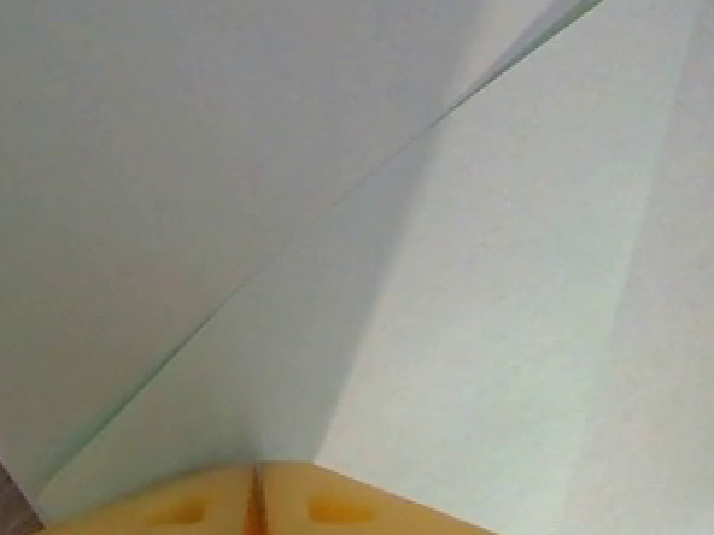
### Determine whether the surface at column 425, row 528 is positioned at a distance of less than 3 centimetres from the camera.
no

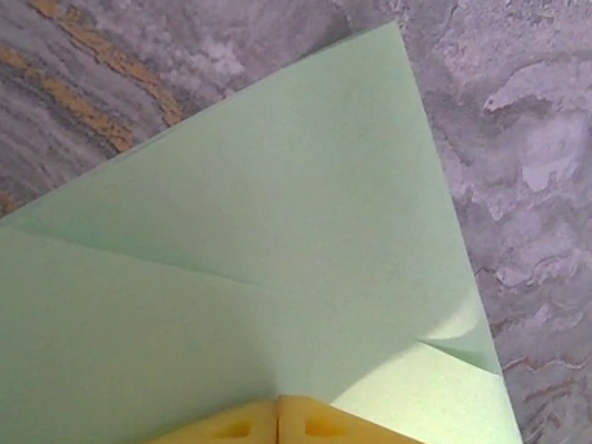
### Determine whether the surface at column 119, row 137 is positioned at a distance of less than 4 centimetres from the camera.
no

